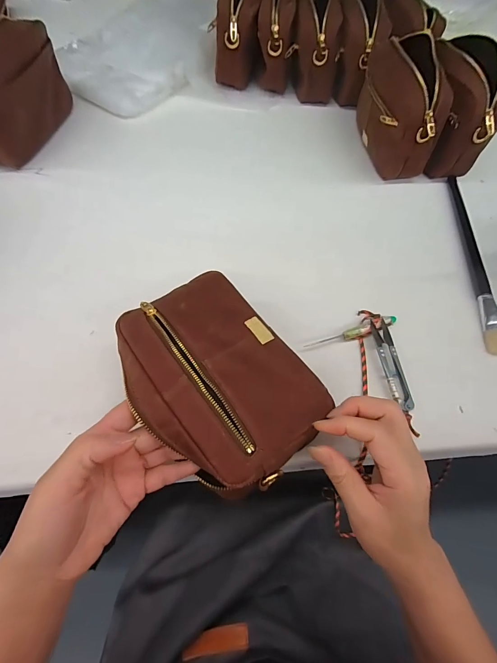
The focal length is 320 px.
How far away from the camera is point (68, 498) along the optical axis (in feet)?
0.64

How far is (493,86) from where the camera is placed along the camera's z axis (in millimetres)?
426

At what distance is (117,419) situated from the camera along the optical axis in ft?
0.80

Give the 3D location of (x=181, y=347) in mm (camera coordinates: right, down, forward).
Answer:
(-55, 13, 261)

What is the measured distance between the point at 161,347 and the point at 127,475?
0.330 feet

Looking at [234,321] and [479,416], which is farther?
[479,416]

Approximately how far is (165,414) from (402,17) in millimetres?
726

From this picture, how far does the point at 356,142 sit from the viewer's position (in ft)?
1.82

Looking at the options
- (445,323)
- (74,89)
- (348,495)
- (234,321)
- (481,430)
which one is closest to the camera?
(348,495)

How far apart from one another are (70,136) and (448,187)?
60.5 centimetres

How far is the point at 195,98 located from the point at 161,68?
0.268 ft

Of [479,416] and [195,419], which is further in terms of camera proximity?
[479,416]

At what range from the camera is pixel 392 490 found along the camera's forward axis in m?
0.22

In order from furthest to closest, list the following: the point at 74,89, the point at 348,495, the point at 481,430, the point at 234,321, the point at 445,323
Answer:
the point at 74,89 > the point at 445,323 > the point at 481,430 > the point at 234,321 > the point at 348,495

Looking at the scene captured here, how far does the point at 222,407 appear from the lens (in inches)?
9.45

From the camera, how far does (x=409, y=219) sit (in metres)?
0.48

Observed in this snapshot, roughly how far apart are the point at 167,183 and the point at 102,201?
0.10m

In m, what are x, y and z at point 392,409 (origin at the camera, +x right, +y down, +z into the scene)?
(0.108, 0.058, 0.241)

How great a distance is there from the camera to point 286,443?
0.24 meters

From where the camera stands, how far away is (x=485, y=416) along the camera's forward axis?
0.34 m

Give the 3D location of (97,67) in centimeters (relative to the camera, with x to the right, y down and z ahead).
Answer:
(-26.8, -46.7, 56.9)

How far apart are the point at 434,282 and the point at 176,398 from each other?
0.38 meters

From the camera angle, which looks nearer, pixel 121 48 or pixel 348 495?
pixel 348 495
